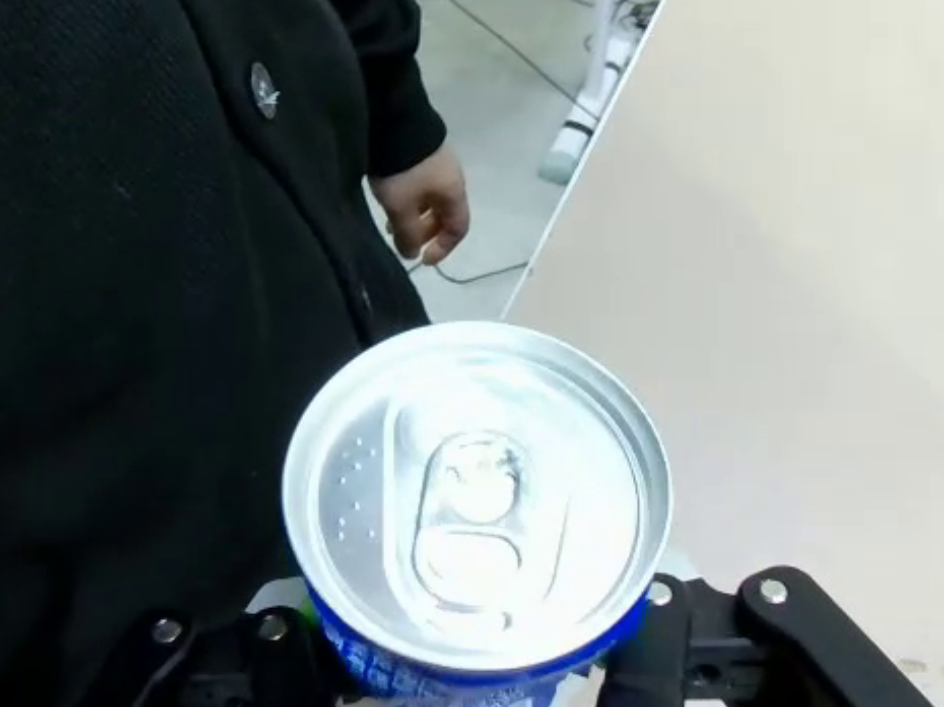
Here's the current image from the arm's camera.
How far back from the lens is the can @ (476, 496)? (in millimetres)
98 millimetres.
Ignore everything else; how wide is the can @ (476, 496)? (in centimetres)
5.6 centimetres.
